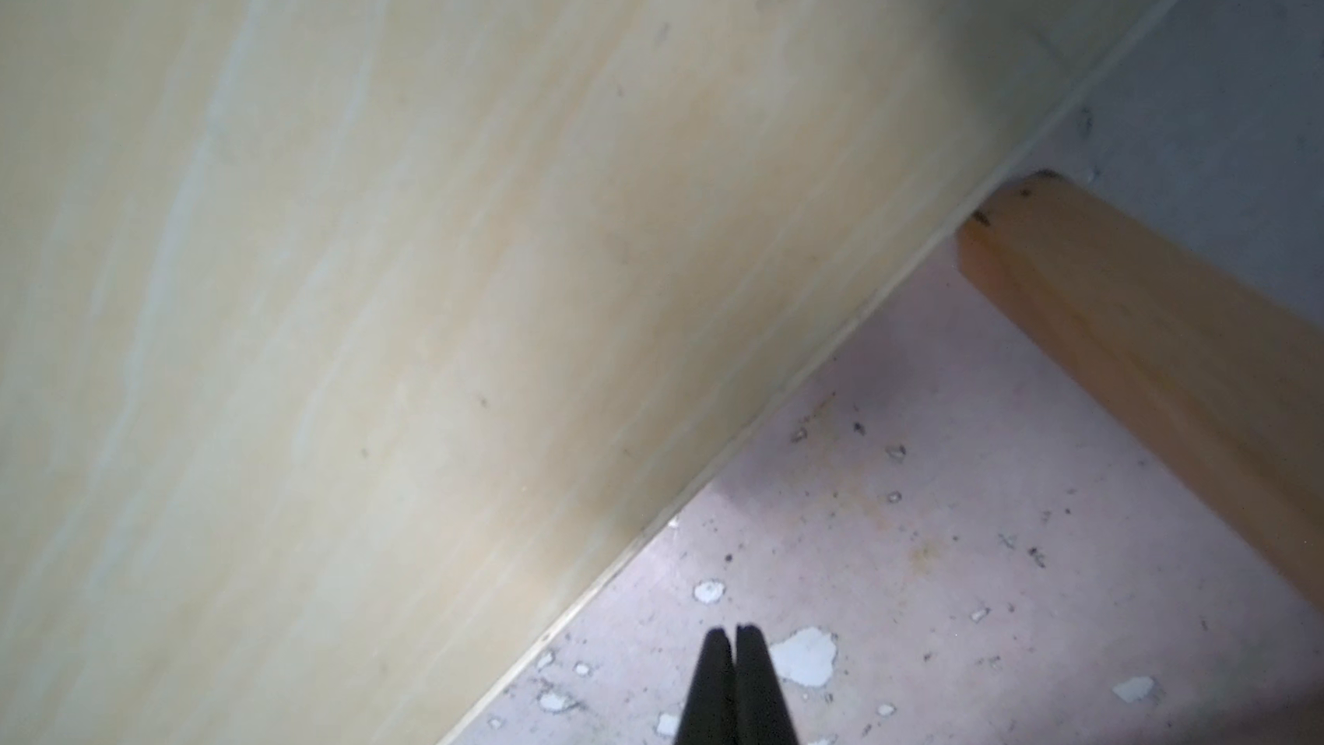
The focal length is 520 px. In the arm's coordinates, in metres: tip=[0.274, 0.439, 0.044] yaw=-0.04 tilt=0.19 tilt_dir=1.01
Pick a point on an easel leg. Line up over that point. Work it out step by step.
Easel leg: at (1222, 393)
Spot straight below the gripper: (713, 550)
Error right in the image ≈ 0.055 m
Error up in the image ≈ 0.054 m
Image right, in the arm's axes = (cos(yaw), sin(yaw)) = (cos(-0.04), sin(-0.04)) = (0.999, -0.040)
Image up, in the arm's axes = (-sin(yaw), cos(yaw)) = (0.040, 0.999)
Move = error right · image right + error up · image up = 0.055 · (0.999, -0.040) + 0.054 · (0.040, 0.999) = (0.057, 0.052) m
Target = tip + move = (0.274, 0.439) + (0.057, 0.052) = (0.331, 0.491) m
Distance to move = √(0.057² + 0.052²) = 0.077 m
Already lined up (within 0.02 m)? 0.077 ≥ 0.02, so no
